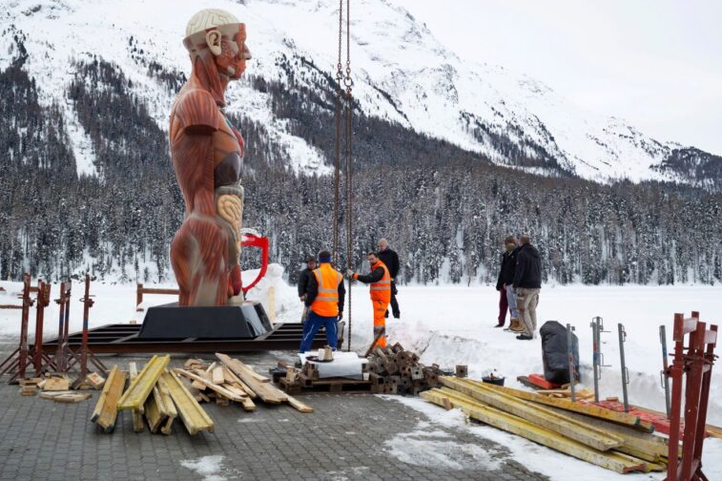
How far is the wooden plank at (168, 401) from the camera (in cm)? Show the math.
Edges: (158, 380), (174, 418)
Real span ~ 43.4 cm
Span in pixels = sqrt((174 - 158)**2 + (418 - 380)**2) = 41 px
Focal length ~ 690 px
Depth = focal length * real span / span in pixels = 690 * 43.4 / 41 = 730.4 cm
